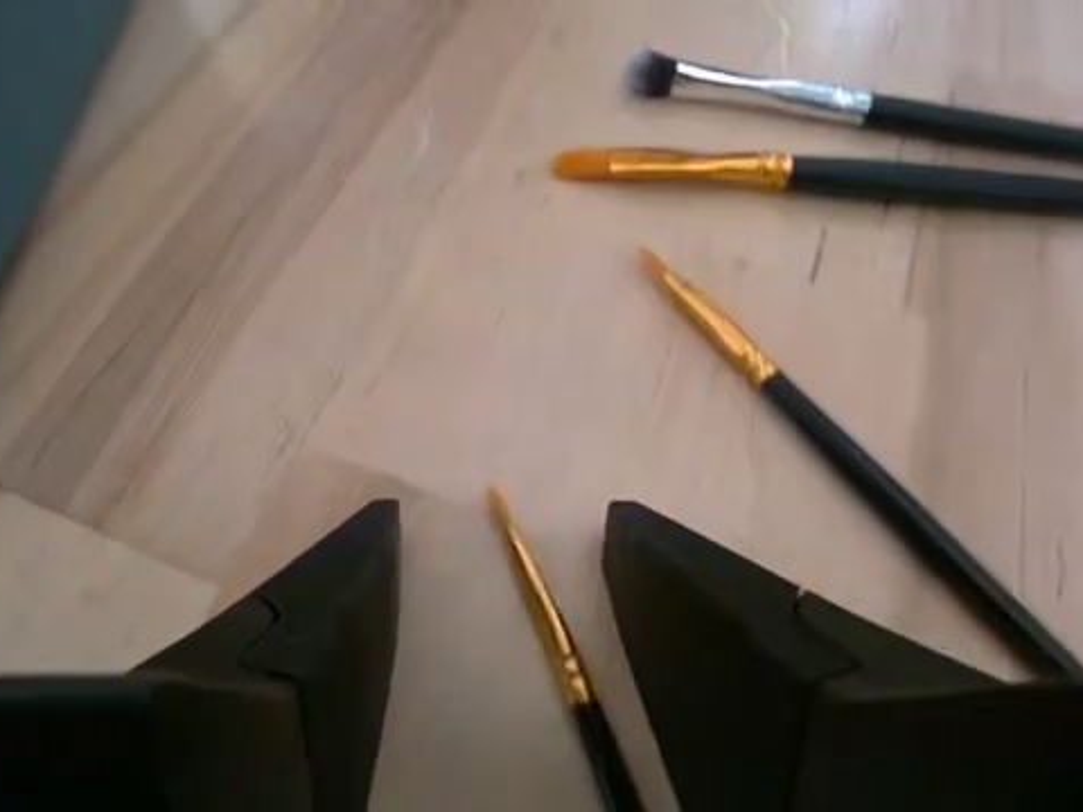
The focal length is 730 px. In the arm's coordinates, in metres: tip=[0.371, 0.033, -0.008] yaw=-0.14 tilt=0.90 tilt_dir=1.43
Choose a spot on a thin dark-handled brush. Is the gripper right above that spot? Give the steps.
Thin dark-handled brush: pixel (935, 544)
Where the gripper would land: (508, 541)
Offset right in the image ≈ 0.063 m
Offset up in the image ≈ -0.002 m
Image right, in the arm's axes = (cos(yaw), sin(yaw)) = (cos(-0.14), sin(-0.14)) = (0.990, -0.140)
Image up, in the arm's axes = (-sin(yaw), cos(yaw)) = (0.140, 0.990)
Move = offset right * image right + offset up * image up = 0.063 * (0.990, -0.140) + (-0.002) * (0.140, 0.990) = (0.062, -0.011) m
Target = tip + move = (0.371, 0.033) + (0.062, -0.011) = (0.433, 0.022) m
Length of the move = sqrt(0.062^2 + (-0.011)^2) = 0.063 m
Lined up (within 0.02 m)? 0.063 >= 0.02, so no
